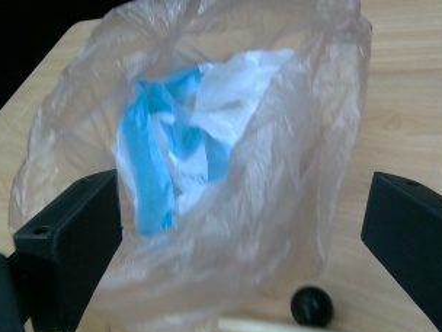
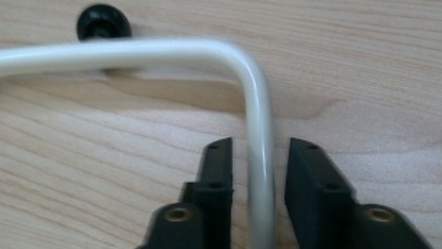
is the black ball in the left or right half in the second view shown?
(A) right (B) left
B
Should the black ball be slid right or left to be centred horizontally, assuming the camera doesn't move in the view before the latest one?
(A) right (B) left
B
